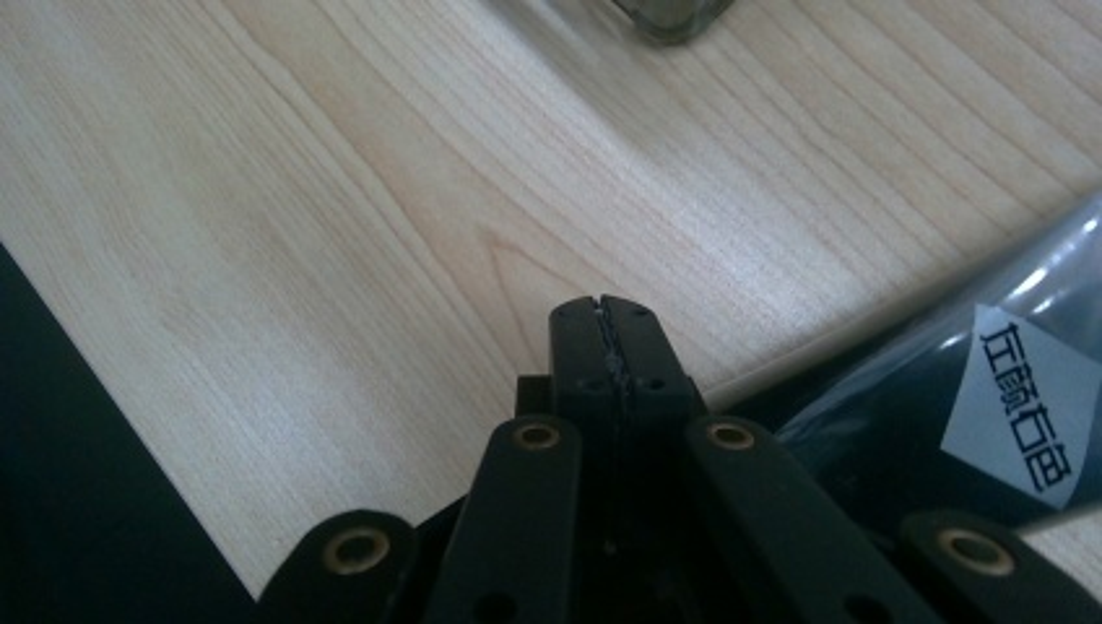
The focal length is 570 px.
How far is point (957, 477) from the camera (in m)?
0.085
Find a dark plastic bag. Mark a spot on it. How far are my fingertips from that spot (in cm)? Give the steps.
Where the fingertips would meet: at (594, 344), depth ≈ 11.2 cm
Dark plastic bag: at (988, 391), depth ≈ 10.3 cm
Ahead = object depth - fingertip depth = 10.3 - 11.2 = -0.9 cm
Right of the fingertips ≈ 7.2 cm
Down from the fingertips ≈ 0.8 cm
Distance = √(ahead² + right² + down²) = √((-0.9)² + 7.2² + 0.8²) = 7.3 cm
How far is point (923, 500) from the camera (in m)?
0.086
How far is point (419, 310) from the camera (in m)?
0.137
